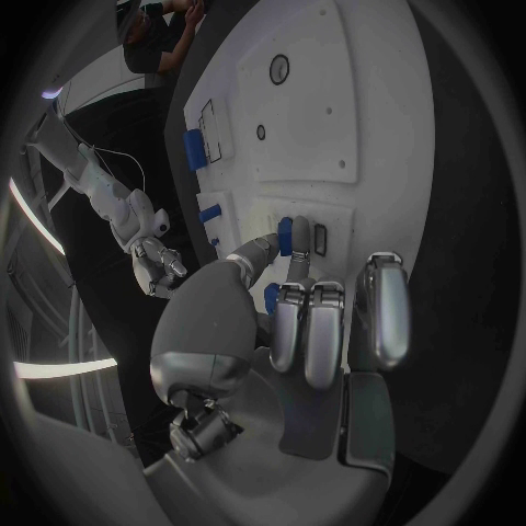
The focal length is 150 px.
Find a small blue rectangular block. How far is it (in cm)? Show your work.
Position in the image: (194, 147)
Endpoints: (191, 129), (198, 168)
Size in the image = √((198 − 191)² + (168 − 129)²) = 40 px
Physical size ≈ 6.0 cm
Depth = focal length × physical size ÷ size in the image = 150 × 6.0 ÷ 40 = 22.5 cm
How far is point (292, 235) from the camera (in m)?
0.12
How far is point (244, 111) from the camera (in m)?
0.12
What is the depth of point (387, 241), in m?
0.09
